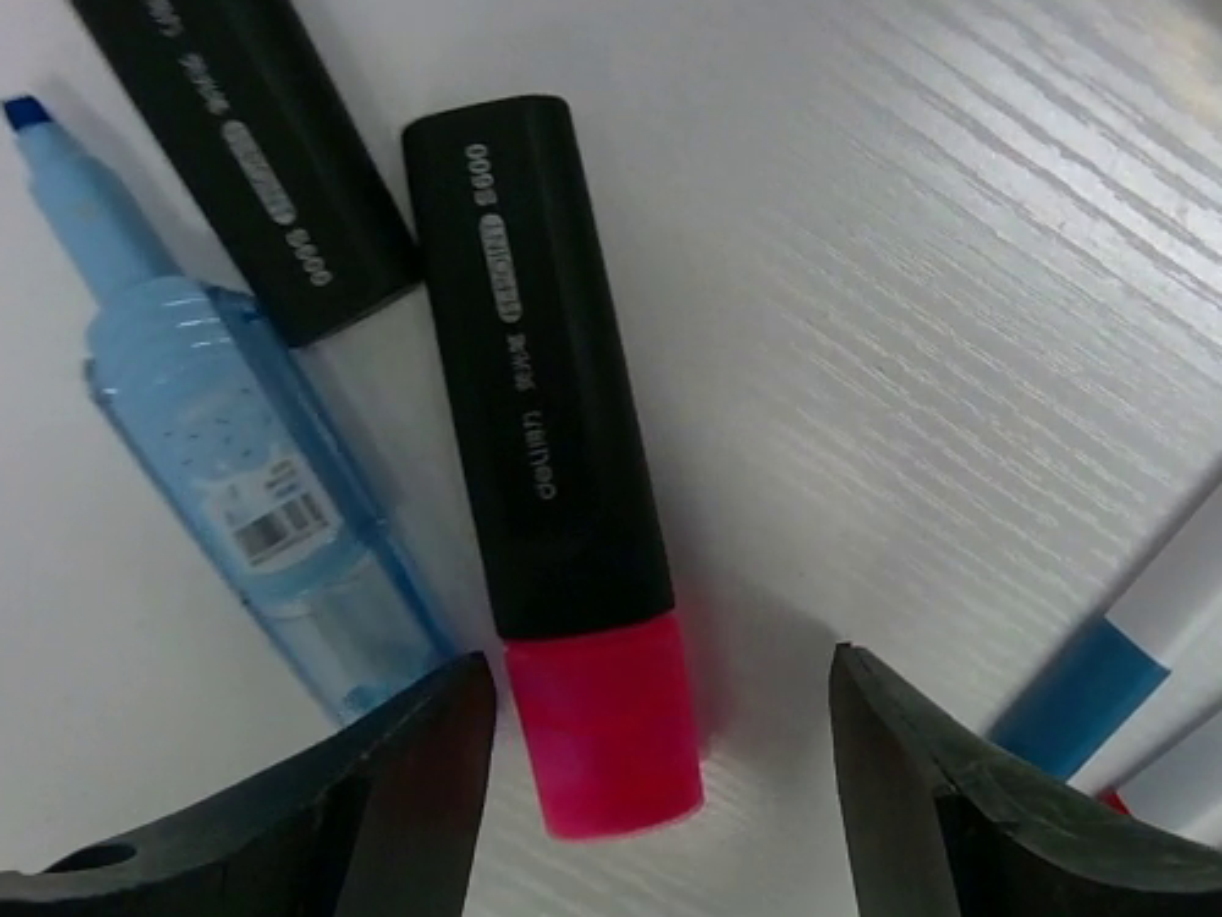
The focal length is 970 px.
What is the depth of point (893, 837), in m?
0.102
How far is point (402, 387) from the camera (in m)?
0.146
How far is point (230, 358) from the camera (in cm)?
13.6
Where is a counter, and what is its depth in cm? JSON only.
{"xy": [1008, 250], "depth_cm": 13.5}
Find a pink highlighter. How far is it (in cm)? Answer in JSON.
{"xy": [548, 441], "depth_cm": 13.3}
